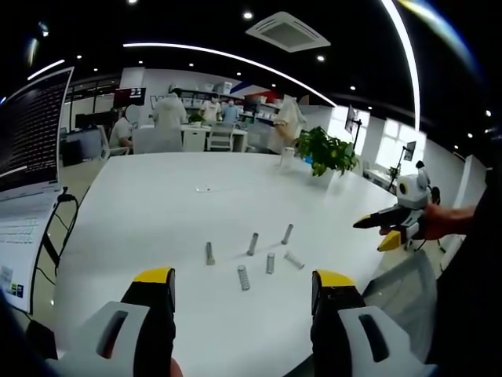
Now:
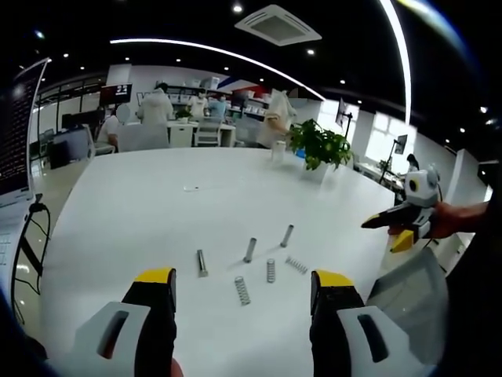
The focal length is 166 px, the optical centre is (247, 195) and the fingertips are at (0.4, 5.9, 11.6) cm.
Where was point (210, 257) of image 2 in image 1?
[217, 248]
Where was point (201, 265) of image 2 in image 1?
[209, 255]
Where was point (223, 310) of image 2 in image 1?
[225, 293]
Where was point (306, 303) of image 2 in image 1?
[306, 301]
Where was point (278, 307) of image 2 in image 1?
[275, 295]
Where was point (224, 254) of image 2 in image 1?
[230, 247]
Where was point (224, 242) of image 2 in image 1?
[230, 237]
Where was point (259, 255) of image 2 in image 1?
[261, 249]
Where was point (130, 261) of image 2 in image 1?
[144, 250]
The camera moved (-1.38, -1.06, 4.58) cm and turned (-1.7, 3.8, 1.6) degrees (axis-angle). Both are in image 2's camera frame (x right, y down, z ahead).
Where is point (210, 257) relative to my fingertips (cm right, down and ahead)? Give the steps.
Same point in image 1: (217, 248)
Lens distortion: too large to triangulate
Depth by eye ≈ 30.7 cm
Right of the camera ≈ -7.4 cm
Down from the camera ≈ 12.2 cm
From the fingertips = (right, down, depth) − fingertips = (-7.4, 12.2, 30.7) − (0.4, 5.9, 11.6) = (-7.8, 6.3, 19.1) cm
Between the fingers? no
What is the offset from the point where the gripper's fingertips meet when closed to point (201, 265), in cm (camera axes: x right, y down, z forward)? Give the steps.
Same point in image 1: (209, 255)
Lens distortion: too large to triangulate
Depth by eye ≈ 28.0 cm
Right of the camera ≈ -8.6 cm
Down from the camera ≈ 13.0 cm
From the fingertips = (right, down, depth) − fingertips = (-8.6, 13.0, 28.0) − (0.4, 5.9, 11.6) = (-9.0, 7.1, 16.4) cm
Between the fingers? no
